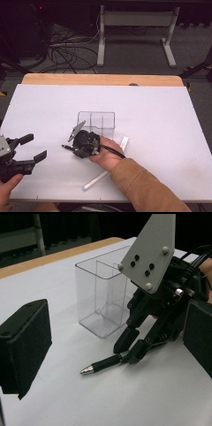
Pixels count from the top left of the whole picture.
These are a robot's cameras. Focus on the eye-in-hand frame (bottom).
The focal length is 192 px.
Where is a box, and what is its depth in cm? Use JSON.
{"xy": [105, 298], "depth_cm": 24.8}
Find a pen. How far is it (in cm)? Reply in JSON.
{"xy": [102, 367], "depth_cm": 24.7}
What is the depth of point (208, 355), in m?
0.091
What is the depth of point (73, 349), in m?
0.277
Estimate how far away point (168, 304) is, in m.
0.210
